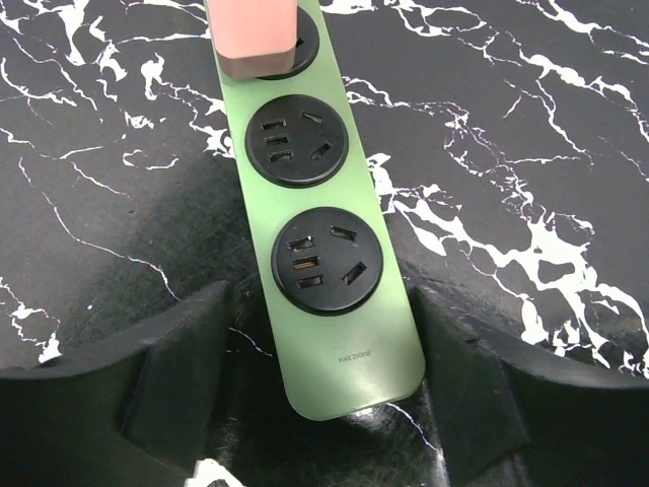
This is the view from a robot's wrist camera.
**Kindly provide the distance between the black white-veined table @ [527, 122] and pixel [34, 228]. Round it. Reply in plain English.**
The 3D distance between the black white-veined table @ [527, 122] and pixel [34, 228] comes to 22 cm.

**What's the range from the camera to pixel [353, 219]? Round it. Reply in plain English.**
The camera is separated from pixel [353, 219] by 13 cm.

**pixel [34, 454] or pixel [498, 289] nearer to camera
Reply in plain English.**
Of the two, pixel [34, 454] and pixel [498, 289], the one nearest the camera is pixel [34, 454].

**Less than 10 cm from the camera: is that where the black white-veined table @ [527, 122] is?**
No.

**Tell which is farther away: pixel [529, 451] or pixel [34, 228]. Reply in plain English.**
From the camera's viewpoint, the farther of pixel [529, 451] and pixel [34, 228] is pixel [34, 228].

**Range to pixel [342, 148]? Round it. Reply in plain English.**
The camera depth at pixel [342, 148] is 14 cm.

